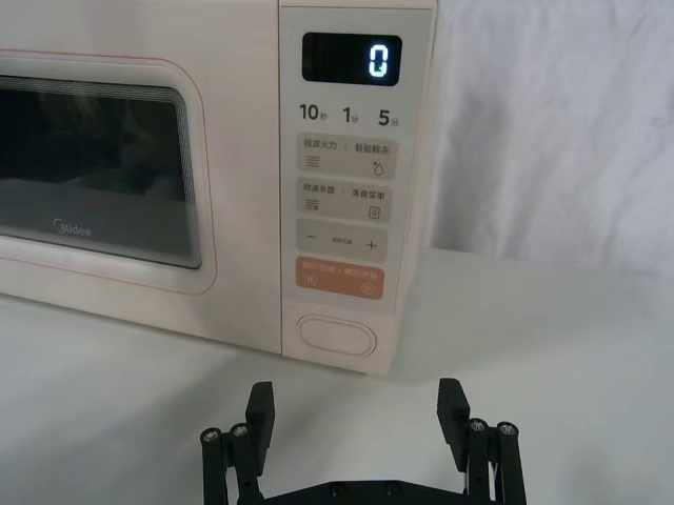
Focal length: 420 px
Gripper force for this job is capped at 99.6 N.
The button @ (337, 337) from the orange key @ (341, 278), distance? (Unit: cm) -> roughly 4.7 cm
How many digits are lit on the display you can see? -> There is one digit lit on the display.
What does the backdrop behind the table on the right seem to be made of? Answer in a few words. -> White fabric
From the camera, how far is point (387, 29)? (Unit: cm) -> roughly 20.4 cm
What's the z-distance of the orange key @ (341, 278) from the camera? (Unit: cm) -> roughly 27.0 cm
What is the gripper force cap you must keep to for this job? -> Your gripper force is capped at 99.6 N.
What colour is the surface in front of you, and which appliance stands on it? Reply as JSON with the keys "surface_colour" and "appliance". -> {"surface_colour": "white", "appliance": "microwave"}
Seen from the camera, which is farther off, the button @ (337, 337) or point (152, 481)? -> the button @ (337, 337)
